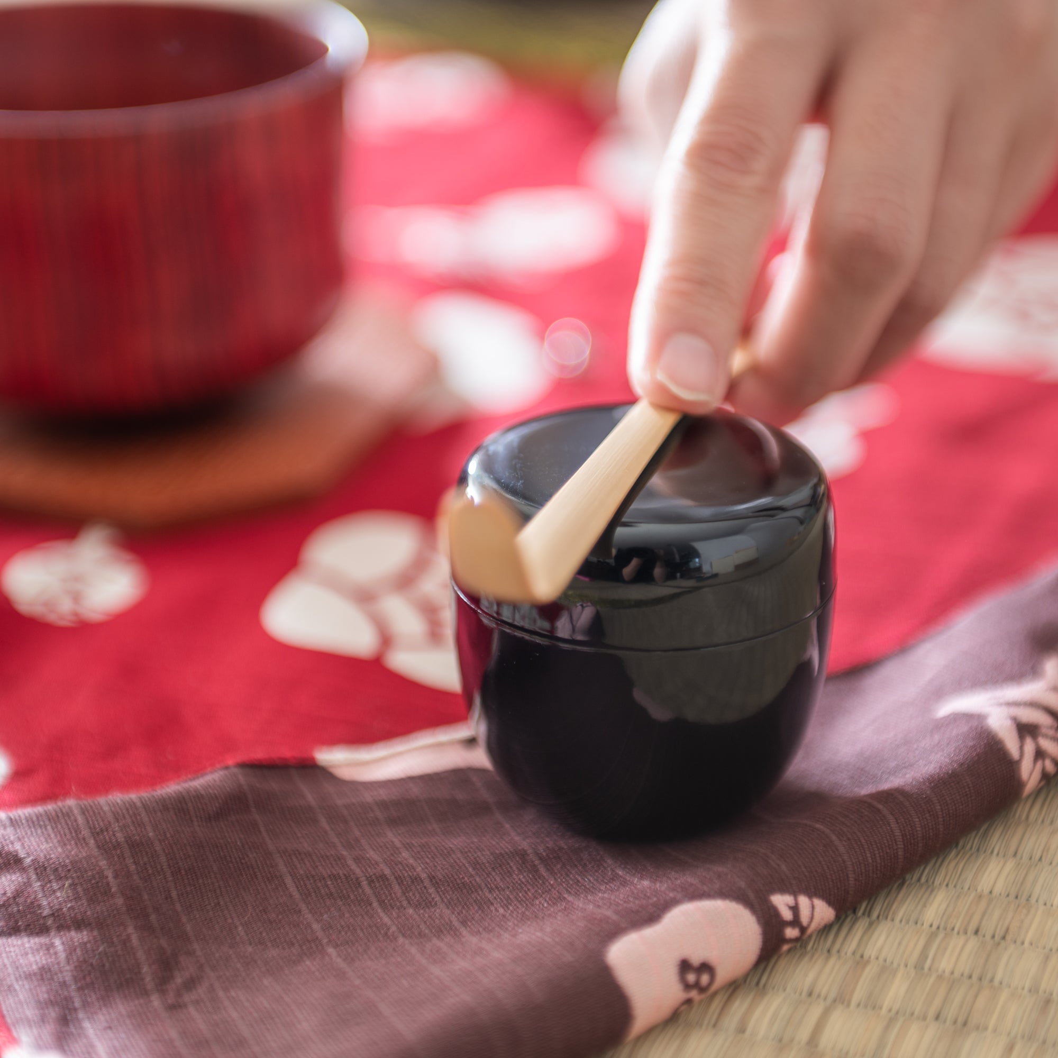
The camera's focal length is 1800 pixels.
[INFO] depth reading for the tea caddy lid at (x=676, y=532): 31 cm.
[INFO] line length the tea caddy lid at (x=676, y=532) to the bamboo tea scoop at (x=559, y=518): 3 cm.
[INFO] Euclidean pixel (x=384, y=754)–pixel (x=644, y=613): 9 cm.
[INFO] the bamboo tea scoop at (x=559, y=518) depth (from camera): 30 cm.
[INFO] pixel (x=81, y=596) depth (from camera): 43 cm.
